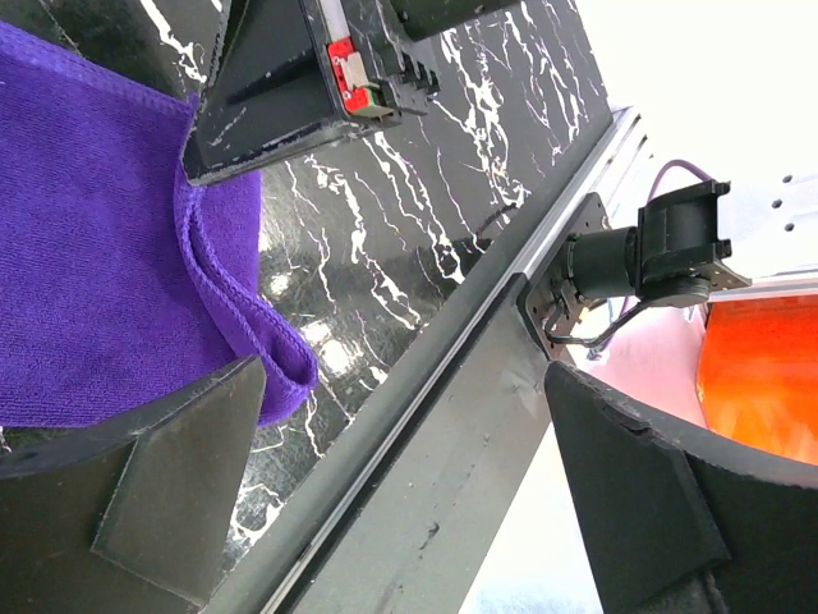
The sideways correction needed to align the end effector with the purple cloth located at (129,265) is 11.8 cm to the left.
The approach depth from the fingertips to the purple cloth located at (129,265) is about 6.9 cm.
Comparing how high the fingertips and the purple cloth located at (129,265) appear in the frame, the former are lower.
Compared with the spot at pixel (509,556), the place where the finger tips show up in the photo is higher.
